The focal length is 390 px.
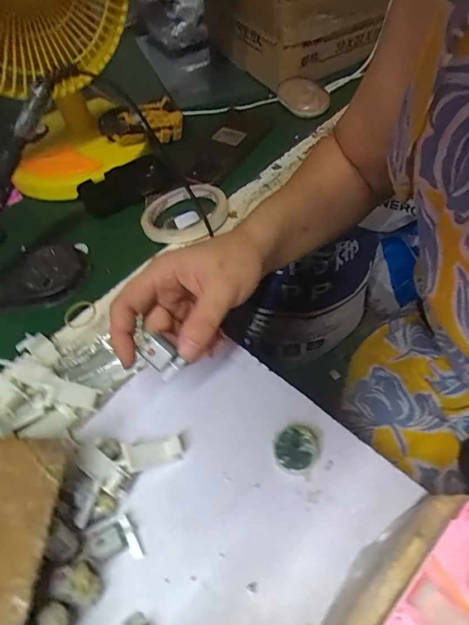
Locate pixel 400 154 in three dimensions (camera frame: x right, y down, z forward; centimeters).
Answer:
(11.4, -10.9, 26.9)

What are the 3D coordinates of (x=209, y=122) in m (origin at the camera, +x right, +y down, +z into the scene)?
(-0.038, -0.284, 0.588)

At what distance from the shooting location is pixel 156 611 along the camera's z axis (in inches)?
10.41

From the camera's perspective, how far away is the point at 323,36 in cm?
56.4

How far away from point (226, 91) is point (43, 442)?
0.610 metres

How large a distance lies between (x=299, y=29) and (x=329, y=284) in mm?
390

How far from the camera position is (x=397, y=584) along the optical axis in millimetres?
227

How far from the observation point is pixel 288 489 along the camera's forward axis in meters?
0.297

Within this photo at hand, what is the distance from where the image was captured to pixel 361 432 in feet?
1.269

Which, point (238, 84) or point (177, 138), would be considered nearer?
point (177, 138)

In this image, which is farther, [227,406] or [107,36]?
[107,36]

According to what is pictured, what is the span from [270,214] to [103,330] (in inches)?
7.38

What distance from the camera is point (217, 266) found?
0.278 metres

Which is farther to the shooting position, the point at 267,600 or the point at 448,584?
the point at 267,600

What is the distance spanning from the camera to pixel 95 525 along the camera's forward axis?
11.45 inches

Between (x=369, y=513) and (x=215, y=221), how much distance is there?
1.016 feet

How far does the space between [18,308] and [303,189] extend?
30.9cm

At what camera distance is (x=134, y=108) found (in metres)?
0.541

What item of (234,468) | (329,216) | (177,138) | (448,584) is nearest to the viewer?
(448,584)

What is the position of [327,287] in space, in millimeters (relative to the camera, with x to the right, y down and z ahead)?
(168, -46, 714)

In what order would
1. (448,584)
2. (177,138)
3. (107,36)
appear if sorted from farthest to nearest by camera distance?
(177,138), (107,36), (448,584)

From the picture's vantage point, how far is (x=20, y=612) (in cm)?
21.6

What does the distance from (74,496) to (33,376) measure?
4.07 inches
